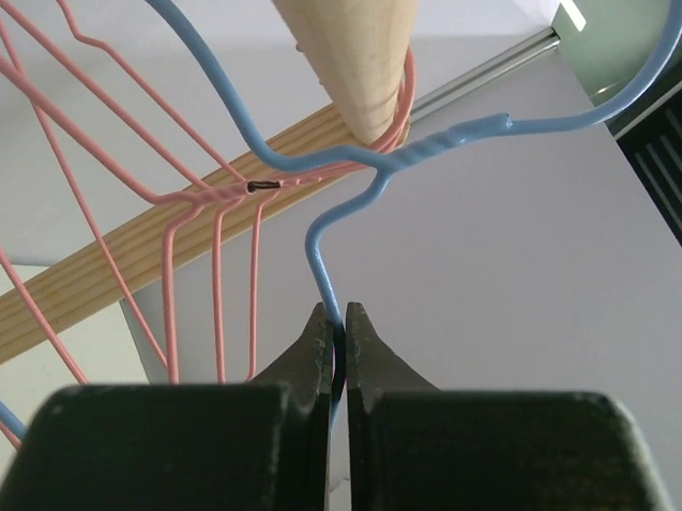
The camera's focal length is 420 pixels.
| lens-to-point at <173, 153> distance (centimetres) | 57.2 |
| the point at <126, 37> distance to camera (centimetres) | 37.4 |
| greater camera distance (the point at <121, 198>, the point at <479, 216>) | point at <479, 216> |
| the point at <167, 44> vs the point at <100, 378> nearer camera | point at <167, 44> |
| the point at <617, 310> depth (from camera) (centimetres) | 68.1 |
